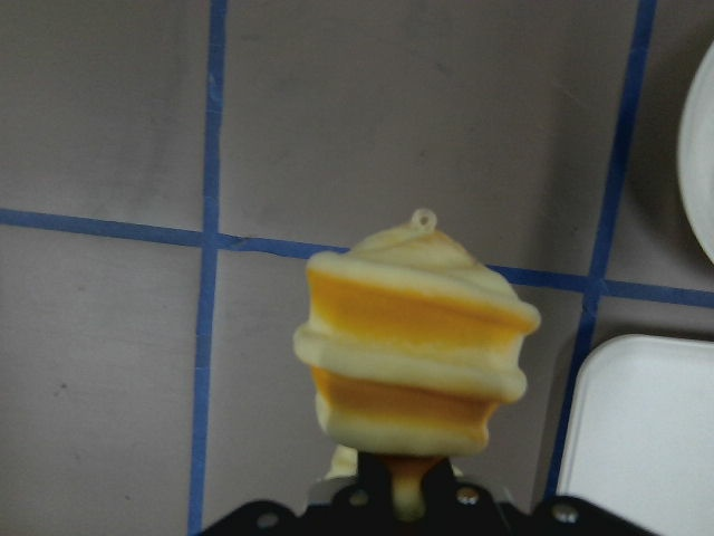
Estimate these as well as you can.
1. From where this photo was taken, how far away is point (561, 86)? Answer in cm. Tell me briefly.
Maybe 29.6 cm.
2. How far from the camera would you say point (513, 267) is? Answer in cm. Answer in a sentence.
The camera is 31.8 cm from point (513, 267).
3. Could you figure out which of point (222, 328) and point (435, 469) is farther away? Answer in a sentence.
My answer is point (222, 328).
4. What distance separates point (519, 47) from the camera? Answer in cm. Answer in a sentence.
The camera is 29.3 cm from point (519, 47).
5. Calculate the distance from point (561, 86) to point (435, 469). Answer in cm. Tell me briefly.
Around 24.6 cm.
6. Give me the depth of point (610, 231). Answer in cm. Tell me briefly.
Estimated at 31.1 cm.
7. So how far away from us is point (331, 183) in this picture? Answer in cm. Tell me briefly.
Close to 31.2 cm.
